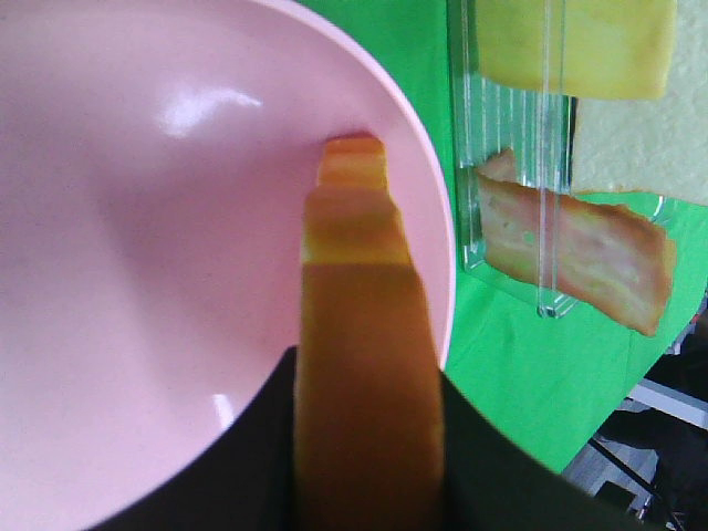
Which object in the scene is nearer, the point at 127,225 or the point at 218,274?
the point at 127,225

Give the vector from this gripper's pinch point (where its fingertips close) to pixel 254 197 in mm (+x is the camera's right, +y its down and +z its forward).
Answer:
(-30, -45, 46)

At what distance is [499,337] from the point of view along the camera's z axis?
309mm

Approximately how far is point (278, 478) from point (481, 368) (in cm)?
24.7

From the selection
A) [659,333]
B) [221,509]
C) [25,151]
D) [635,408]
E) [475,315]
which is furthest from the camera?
[635,408]

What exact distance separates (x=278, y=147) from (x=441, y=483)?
0.377ft

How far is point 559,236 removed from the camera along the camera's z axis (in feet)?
0.706

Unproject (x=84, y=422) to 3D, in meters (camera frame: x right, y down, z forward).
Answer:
(-0.073, 0.049, 0.150)

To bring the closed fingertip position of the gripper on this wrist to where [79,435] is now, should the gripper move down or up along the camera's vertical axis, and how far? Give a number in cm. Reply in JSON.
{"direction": "down", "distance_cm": 2.1}

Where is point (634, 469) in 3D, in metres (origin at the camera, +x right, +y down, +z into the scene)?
(0.988, 0.798, 1.927)

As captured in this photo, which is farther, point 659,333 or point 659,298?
point 659,333

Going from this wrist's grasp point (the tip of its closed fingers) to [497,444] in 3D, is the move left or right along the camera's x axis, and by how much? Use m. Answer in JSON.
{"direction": "right", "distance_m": 0.021}

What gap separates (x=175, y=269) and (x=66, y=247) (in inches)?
1.17

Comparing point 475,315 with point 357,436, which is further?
point 475,315

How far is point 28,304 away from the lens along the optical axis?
13.3 cm

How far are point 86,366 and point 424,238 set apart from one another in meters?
0.117

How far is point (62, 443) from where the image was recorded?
14.8 cm

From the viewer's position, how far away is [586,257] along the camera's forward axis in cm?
20.7

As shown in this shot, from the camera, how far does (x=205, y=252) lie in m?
0.162

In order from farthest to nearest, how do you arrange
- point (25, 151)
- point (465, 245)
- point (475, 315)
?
point (475, 315) → point (465, 245) → point (25, 151)

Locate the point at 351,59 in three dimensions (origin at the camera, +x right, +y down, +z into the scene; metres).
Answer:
(0.000, -0.050, 0.151)

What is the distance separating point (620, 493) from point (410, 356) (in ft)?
1.629

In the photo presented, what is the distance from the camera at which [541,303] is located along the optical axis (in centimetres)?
23.1

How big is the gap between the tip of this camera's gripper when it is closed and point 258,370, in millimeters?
72

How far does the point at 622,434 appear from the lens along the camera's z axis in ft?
5.561

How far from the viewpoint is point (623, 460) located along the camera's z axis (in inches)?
75.47

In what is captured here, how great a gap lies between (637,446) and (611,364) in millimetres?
1489
